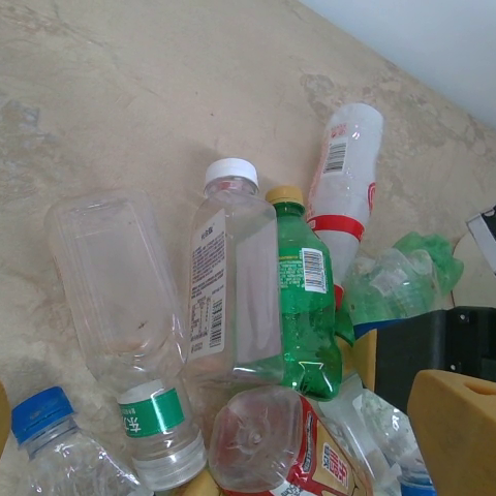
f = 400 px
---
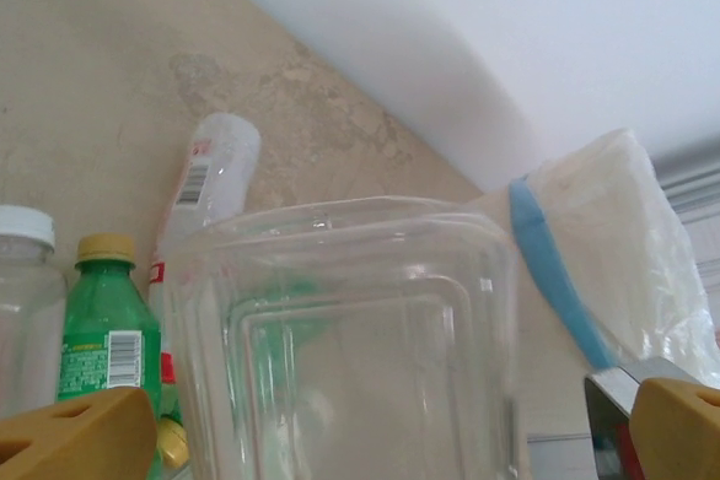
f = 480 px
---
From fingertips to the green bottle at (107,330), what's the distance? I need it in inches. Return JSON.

{"estimate_in": 8.6}

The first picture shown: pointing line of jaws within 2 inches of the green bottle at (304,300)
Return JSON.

{"estimate": false}

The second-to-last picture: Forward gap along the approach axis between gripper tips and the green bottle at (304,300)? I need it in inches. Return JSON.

{"estimate_in": 6.1}

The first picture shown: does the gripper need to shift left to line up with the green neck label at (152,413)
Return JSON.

{"estimate": true}

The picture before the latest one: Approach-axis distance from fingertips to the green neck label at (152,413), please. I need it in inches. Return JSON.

{"estimate_in": 3.3}

